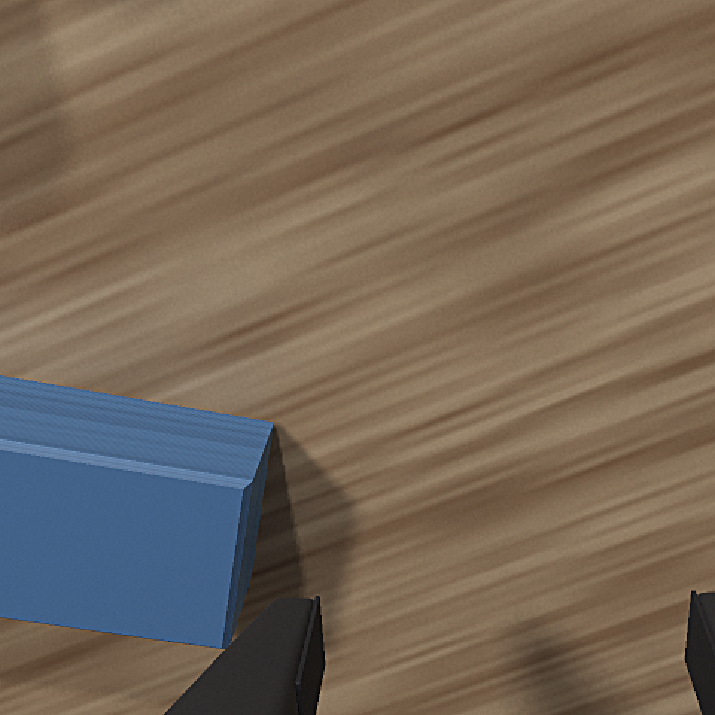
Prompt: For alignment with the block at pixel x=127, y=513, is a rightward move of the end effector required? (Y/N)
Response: N

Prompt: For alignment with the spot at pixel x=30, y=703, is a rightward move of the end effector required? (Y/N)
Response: N

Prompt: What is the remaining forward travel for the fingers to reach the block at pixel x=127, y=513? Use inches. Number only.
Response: 1.4

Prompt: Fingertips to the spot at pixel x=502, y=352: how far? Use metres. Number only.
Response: 0.072

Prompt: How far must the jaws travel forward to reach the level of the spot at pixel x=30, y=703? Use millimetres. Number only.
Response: 65

